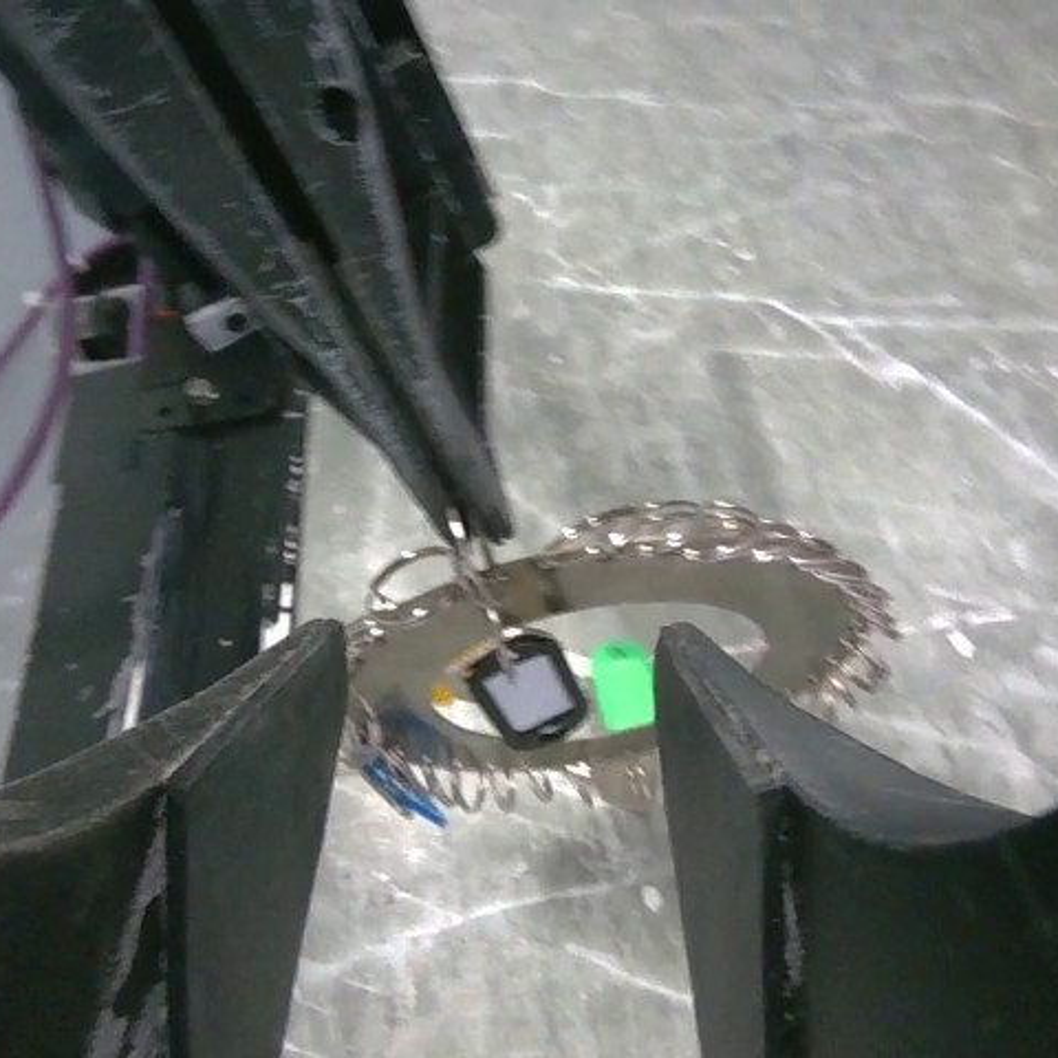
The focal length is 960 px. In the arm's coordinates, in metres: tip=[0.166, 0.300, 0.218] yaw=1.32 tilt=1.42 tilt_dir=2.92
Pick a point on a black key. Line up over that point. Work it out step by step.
Black key: at (525, 691)
Spot straight below the gripper: (633, 891)
Offset right in the picture ≈ -0.006 m
Offset up in the picture ≈ 0.012 m
Picture right, in the arm's axes = (cos(yaw), sin(yaw)) = (cos(1.32), sin(1.32)) = (0.248, 0.969)
Picture up, in the arm's axes = (-sin(yaw), cos(yaw)) = (-0.969, 0.248)
Move = offset right · picture right + offset up · picture up = -0.006 · (0.248, 0.969) + 0.012 · (-0.969, 0.248) = (-0.013, -0.003) m
New position = tip + move = (0.166, 0.300) + (-0.013, -0.003) = (0.153, 0.297) m
Length of the move = √((-0.013)² + (-0.003)²) = 0.013 m
Lined up before the move (within 0.02 m)? 0.013 < 0.02, so yes
